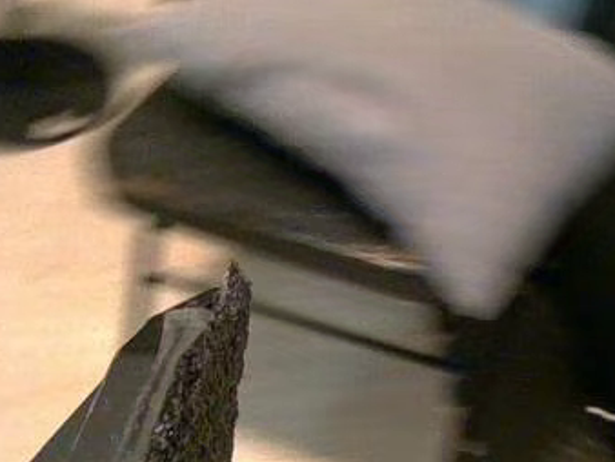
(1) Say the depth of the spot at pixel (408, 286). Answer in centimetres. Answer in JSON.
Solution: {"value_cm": 61.1}
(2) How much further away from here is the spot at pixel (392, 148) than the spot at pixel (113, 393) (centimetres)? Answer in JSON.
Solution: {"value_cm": 47.7}
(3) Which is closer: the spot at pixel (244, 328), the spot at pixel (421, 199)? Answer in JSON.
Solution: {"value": "spot at pixel (244, 328)"}
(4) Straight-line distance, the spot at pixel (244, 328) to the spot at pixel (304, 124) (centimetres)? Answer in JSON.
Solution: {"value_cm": 50.7}
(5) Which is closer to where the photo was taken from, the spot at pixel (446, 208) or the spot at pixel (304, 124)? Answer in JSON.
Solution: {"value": "spot at pixel (446, 208)"}
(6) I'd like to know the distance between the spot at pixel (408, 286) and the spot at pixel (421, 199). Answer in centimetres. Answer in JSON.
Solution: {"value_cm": 10.0}
